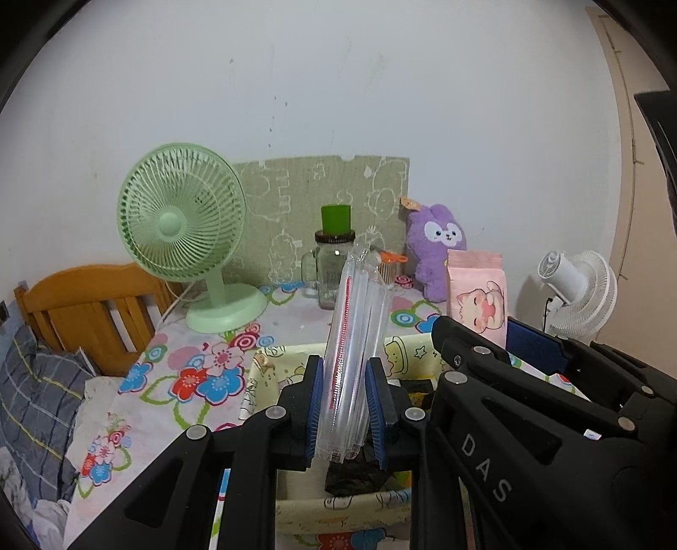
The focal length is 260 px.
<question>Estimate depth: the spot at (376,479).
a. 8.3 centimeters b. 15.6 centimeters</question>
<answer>b</answer>
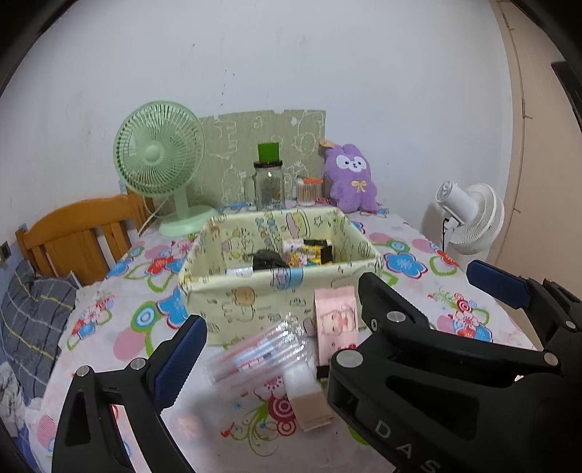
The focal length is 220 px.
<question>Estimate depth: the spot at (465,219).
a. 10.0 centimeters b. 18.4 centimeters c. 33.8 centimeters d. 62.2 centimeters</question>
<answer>d</answer>
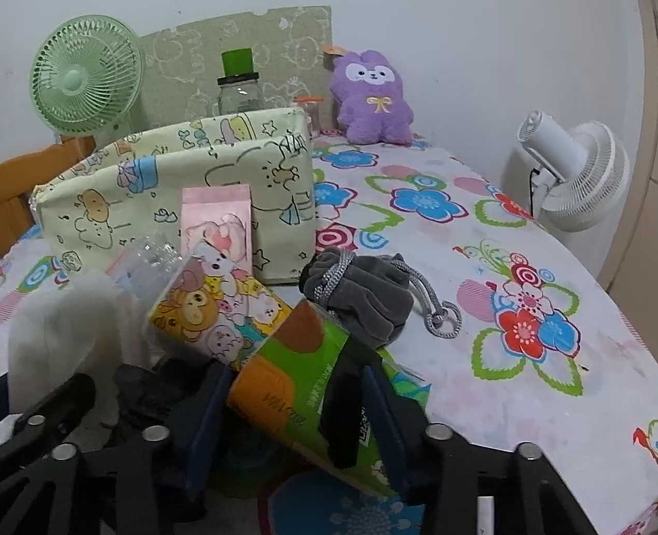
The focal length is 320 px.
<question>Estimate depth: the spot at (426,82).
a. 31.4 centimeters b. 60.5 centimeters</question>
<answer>b</answer>
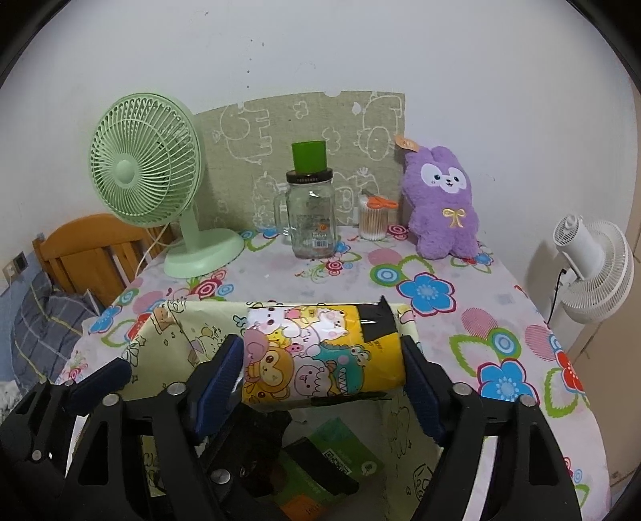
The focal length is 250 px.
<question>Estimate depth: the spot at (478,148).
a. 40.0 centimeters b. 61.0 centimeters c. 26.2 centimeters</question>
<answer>a</answer>
